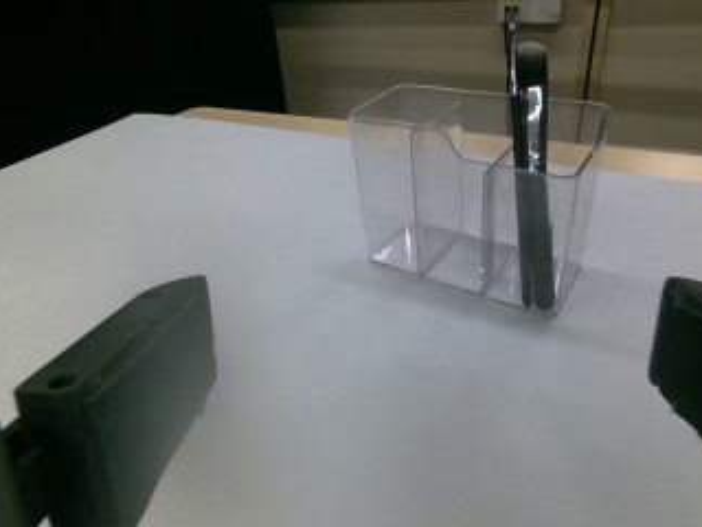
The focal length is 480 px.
lens-to-organiser at (474, 192) distance - 24 cm
depth to the point at (128, 359) - 7 cm
depth of the point at (415, 268) - 29 cm
range to the point at (207, 55) - 120 cm
the point at (292, 51) observed depth - 175 cm
